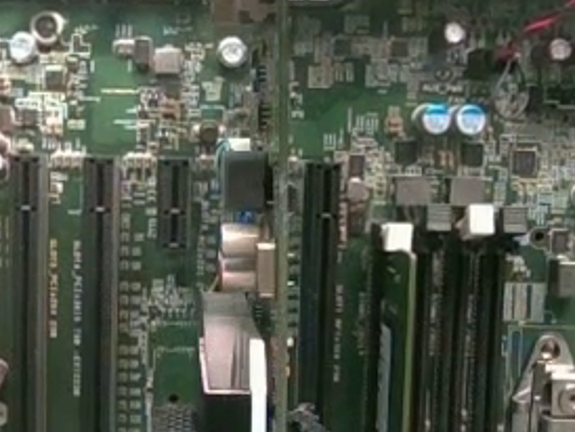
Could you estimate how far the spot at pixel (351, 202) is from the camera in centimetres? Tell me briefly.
That's 24 cm.
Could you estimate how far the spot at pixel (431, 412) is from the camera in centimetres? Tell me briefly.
That's 24 cm.
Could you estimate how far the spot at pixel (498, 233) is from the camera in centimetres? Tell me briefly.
That's 22 cm.
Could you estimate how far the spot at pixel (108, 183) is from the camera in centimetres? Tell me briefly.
That's 23 cm.
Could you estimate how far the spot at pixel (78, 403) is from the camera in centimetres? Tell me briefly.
That's 23 cm.
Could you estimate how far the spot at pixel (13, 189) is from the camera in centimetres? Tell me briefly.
That's 22 cm.
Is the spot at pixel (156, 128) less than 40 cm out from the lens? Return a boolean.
true
